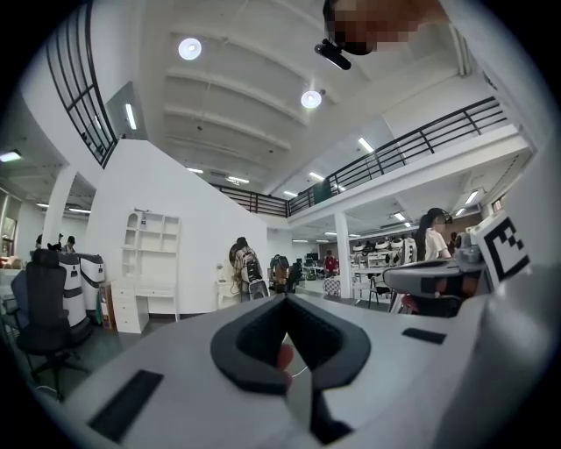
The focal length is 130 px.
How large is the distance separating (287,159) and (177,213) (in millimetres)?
5256

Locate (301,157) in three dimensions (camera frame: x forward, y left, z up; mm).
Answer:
(5178, -791, 2871)

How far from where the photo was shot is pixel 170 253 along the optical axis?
6.264 ft

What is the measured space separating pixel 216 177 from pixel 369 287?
8286 millimetres

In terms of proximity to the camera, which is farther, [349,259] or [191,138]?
[191,138]

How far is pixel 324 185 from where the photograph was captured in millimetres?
4130

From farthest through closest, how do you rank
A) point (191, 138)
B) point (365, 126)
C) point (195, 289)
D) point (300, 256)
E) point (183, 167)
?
point (300, 256) > point (191, 138) > point (365, 126) > point (183, 167) > point (195, 289)

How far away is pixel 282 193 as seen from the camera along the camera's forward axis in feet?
27.717

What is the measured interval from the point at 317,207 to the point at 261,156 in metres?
4.117

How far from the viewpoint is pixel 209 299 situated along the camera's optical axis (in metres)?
2.137

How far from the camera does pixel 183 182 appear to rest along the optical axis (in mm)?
2299

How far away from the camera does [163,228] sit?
1.871 m

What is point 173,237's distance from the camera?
1.985 metres

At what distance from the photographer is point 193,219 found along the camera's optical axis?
229.6cm

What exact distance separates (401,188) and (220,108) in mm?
6082

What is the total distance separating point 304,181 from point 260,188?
8.868 feet

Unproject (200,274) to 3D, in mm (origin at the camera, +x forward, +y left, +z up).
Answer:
(2164, 1533, -910)

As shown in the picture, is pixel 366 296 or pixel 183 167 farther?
pixel 366 296

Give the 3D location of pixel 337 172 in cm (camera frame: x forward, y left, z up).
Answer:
(372.5, -170.6, 163.5)

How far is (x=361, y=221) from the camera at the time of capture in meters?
5.079

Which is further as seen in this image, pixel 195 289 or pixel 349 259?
pixel 349 259

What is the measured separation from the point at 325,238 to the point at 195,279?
6.940 meters

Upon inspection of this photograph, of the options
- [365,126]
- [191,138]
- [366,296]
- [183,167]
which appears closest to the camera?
[183,167]
